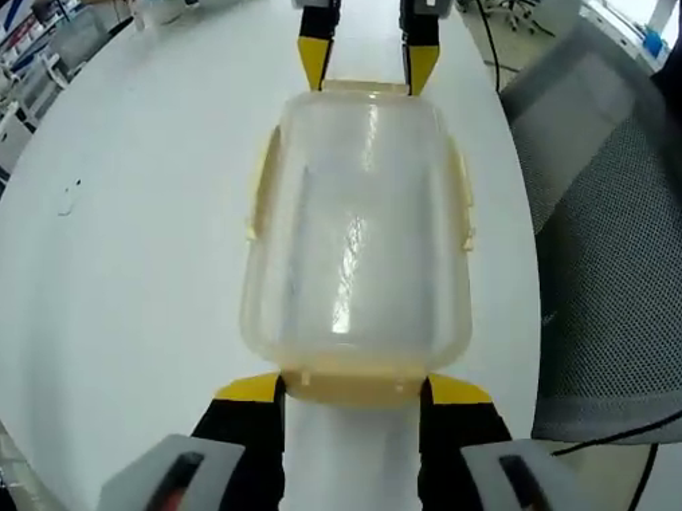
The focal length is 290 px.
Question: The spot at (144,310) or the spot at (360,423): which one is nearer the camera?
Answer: the spot at (360,423)

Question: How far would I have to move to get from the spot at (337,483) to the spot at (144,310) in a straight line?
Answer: 0.224m

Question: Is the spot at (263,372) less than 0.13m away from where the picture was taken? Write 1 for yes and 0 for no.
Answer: 0

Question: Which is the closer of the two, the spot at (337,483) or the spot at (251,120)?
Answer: the spot at (337,483)

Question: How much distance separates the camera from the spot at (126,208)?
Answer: 0.261m

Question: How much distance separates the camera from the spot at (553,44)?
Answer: 0.204m

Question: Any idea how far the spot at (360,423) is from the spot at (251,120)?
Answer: 0.318m

